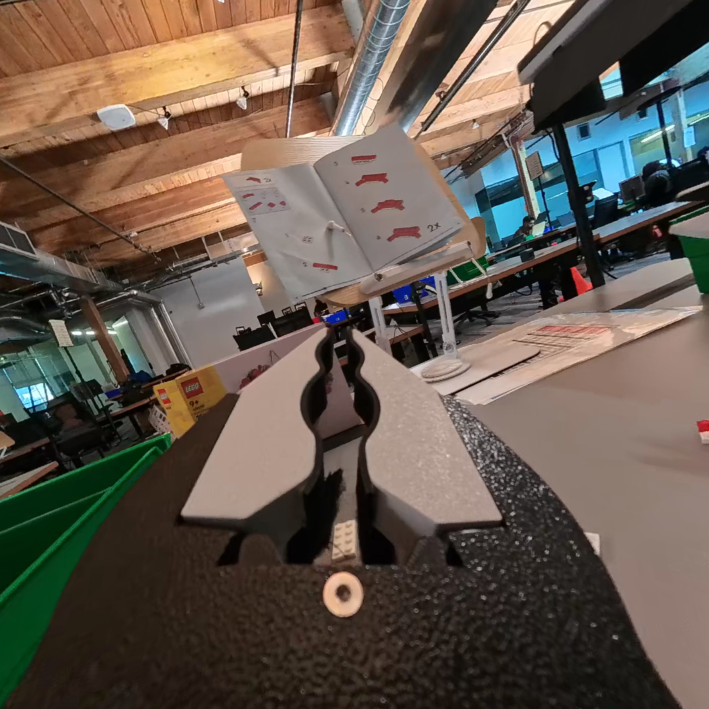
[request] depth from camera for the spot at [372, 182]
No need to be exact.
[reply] 17 in
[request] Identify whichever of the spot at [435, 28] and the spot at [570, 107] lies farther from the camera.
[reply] the spot at [435, 28]
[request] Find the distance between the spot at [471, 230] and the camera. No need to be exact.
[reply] 22 in
